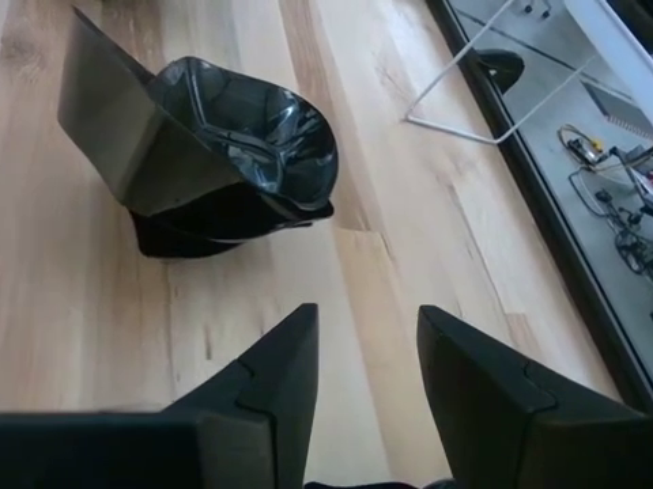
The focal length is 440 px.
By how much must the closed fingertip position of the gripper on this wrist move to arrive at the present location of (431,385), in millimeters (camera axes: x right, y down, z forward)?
(12, 11, -15)

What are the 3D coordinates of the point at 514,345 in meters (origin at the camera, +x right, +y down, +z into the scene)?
(0.130, 0.070, 0.302)

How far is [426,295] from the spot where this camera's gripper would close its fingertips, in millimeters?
183

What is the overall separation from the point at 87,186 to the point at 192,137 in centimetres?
10.5

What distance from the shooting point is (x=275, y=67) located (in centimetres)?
32.8

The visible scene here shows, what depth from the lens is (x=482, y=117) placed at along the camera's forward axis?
463 mm

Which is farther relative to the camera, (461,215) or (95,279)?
(461,215)

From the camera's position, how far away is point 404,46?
0.46 m

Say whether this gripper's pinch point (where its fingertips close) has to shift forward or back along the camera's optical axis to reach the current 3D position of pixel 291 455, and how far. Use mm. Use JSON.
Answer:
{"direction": "back", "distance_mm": 37}

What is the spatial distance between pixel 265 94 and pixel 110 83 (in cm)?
9.0

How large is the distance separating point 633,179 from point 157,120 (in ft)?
12.91

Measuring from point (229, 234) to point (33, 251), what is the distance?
0.08 metres

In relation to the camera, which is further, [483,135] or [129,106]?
[483,135]

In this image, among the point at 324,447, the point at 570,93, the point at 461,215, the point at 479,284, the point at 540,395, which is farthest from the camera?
the point at 570,93

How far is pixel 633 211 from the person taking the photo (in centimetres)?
308.5

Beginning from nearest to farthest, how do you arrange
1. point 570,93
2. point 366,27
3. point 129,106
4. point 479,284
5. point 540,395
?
point 540,395
point 129,106
point 479,284
point 366,27
point 570,93

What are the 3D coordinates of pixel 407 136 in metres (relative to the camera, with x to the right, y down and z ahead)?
(0.068, -0.091, 0.372)

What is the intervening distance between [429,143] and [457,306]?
15.6 centimetres

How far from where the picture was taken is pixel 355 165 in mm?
316

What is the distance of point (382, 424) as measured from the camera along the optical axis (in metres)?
0.22

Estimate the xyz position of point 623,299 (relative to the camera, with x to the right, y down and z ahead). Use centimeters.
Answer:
(163.2, 30.2, 239.5)

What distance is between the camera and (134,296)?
0.19 meters

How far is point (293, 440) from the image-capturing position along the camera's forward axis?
73 millimetres

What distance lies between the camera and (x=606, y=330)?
1.129ft

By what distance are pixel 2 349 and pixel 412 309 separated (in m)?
0.20

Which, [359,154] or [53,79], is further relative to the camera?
[359,154]

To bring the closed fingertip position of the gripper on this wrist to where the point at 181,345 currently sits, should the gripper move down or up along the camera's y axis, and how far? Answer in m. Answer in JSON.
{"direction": "down", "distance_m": 0.025}
